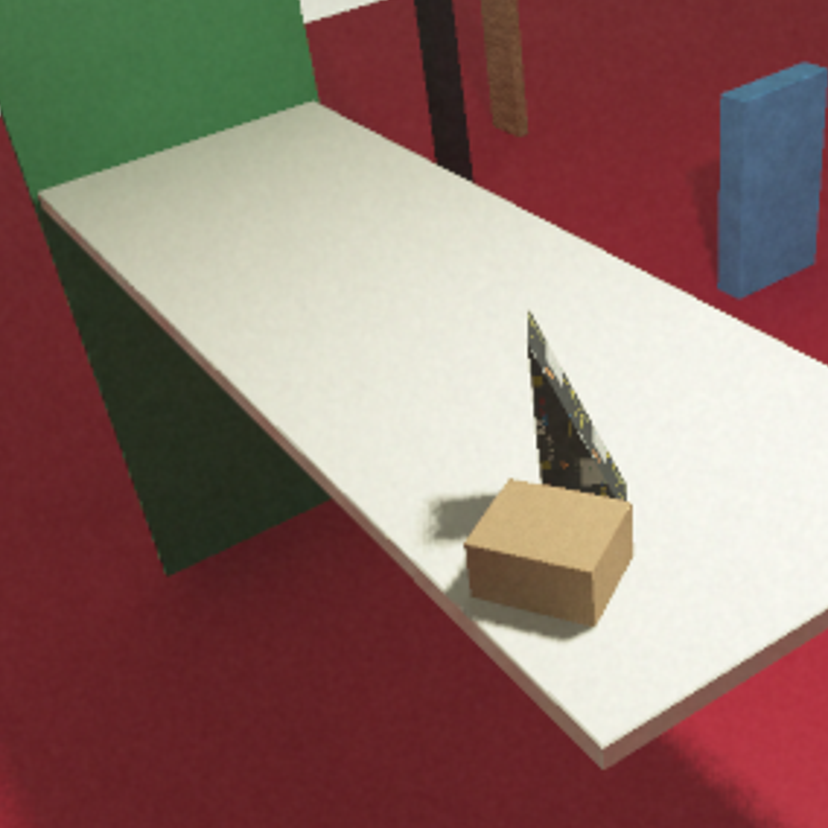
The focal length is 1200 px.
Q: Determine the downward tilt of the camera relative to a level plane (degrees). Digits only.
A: 34
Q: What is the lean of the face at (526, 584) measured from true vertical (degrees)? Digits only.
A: 0
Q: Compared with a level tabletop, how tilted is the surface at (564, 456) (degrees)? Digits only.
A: 90
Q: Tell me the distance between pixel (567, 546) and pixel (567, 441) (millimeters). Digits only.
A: 114
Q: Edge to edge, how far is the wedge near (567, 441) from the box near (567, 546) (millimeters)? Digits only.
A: 17
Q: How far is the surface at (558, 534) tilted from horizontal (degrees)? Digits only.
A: 0
